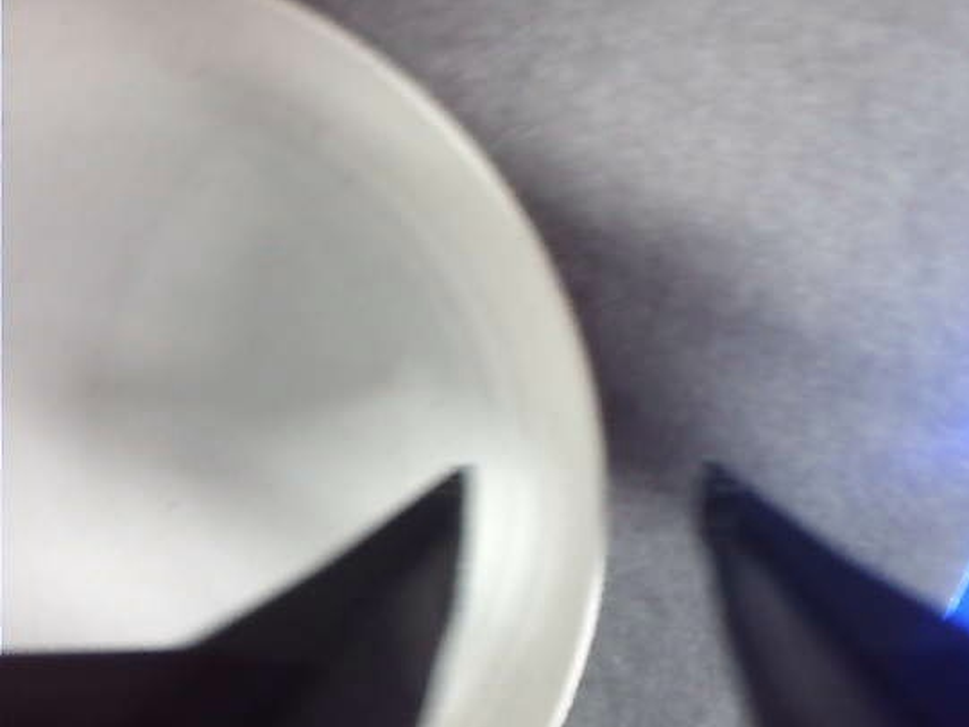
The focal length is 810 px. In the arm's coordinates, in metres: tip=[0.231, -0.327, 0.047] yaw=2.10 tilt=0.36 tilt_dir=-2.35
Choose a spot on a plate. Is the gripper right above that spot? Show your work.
Plate: at (231, 308)
Where the gripper would land: (599, 461)
Gap right in the picture ≈ -0.075 m
Gap up in the picture ≈ 0.031 m
Picture right, in the arm's axes = (cos(yaw), sin(yaw)) = (cos(2.10), sin(2.10)) = (-0.505, 0.863)
Picture up, in the arm's axes = (-sin(yaw), cos(yaw)) = (-0.863, -0.505)
Move = gap right × picture right + gap up × picture up = -0.075 × (-0.505, 0.863) + 0.031 × (-0.863, -0.505) = (0.011, -0.080) m
New position = tip + move = (0.231, -0.327) + (0.011, -0.080) = (0.242, -0.407) m
Length of the move = √(0.011² + (-0.080)²) = 0.081 m
Lined up (within 0.02 m)? 0.081 ≥ 0.02, so no
